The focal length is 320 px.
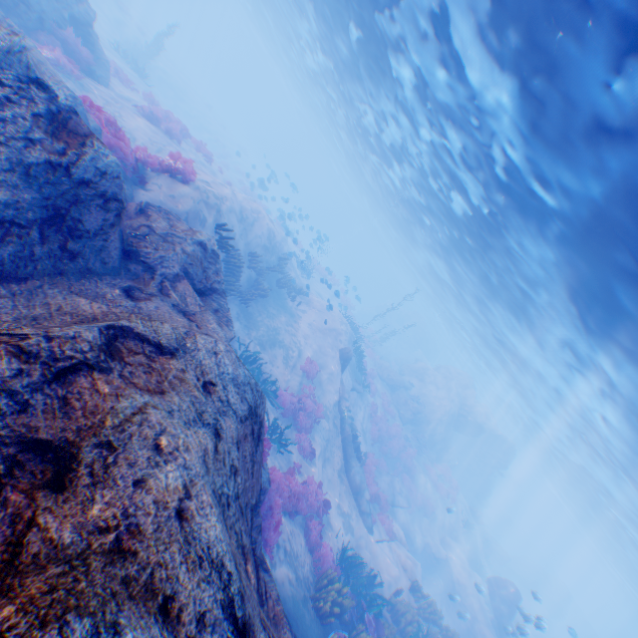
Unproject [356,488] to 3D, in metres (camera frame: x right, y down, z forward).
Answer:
(1.88, 8.55, 16.05)

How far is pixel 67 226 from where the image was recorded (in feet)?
15.0

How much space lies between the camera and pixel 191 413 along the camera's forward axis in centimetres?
323

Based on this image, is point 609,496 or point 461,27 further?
point 609,496

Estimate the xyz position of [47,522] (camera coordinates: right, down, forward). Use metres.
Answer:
(-1.55, 1.16, 1.81)

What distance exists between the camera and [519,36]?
26.1 feet

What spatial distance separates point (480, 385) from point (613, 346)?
52147mm

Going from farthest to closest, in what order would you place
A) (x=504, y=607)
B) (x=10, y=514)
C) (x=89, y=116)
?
(x=504, y=607), (x=89, y=116), (x=10, y=514)

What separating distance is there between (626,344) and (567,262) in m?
3.52

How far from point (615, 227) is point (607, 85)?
3.77m

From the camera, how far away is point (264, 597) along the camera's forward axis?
3760 mm

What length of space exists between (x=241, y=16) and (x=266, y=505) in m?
83.2

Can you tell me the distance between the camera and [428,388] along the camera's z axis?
1319 inches

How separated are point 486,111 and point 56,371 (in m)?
13.6

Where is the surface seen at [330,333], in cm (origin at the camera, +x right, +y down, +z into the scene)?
(79, 100, 2203)

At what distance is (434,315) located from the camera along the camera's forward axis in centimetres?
6222

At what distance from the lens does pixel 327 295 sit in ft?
115

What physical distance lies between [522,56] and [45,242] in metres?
11.3

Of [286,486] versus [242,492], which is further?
[286,486]

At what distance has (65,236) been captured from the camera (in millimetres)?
4539

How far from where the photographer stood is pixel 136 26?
3397 cm

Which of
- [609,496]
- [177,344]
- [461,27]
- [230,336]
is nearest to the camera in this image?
[177,344]

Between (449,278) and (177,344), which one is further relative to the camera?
(449,278)
